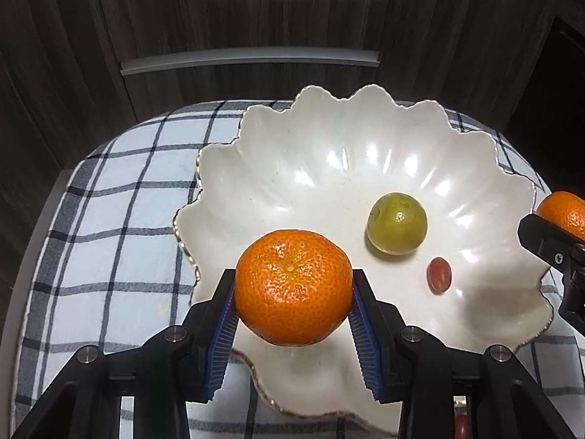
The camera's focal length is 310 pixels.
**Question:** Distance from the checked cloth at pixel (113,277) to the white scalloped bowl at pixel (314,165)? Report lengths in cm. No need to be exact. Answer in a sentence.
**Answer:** My estimate is 21 cm.

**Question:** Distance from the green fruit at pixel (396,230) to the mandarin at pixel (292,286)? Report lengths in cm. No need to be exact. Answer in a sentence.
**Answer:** My estimate is 14 cm.

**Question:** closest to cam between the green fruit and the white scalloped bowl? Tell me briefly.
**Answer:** Going with the green fruit.

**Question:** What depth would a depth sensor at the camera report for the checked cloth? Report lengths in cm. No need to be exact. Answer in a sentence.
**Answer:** It's roughly 22 cm from the lens.

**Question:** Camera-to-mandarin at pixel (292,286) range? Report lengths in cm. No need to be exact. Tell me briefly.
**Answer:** 9 cm from the camera.

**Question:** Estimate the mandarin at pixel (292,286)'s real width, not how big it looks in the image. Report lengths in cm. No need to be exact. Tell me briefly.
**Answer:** 4 cm, roughly.

